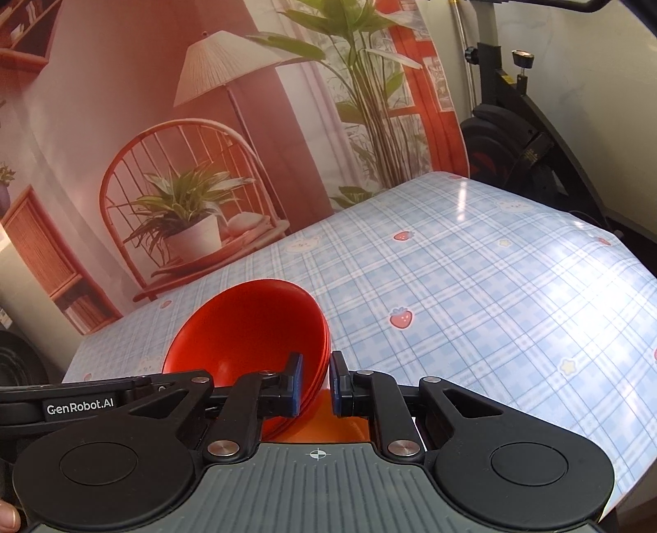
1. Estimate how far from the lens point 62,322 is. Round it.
1.06 m.
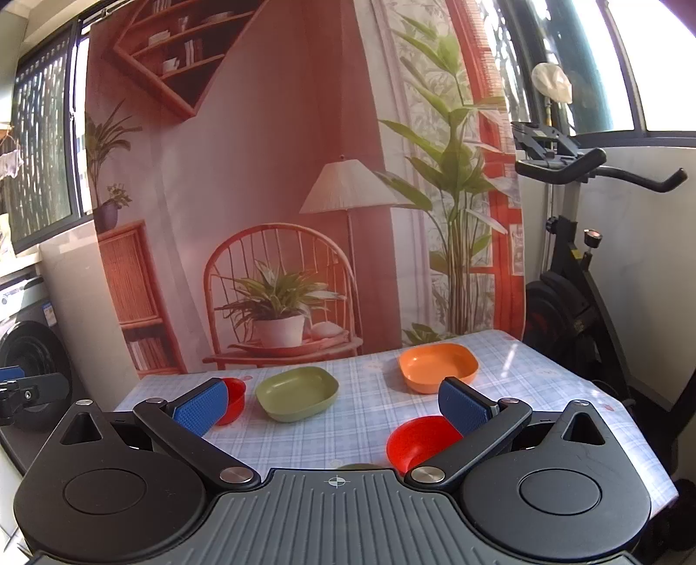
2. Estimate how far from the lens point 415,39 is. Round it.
0.64 m.
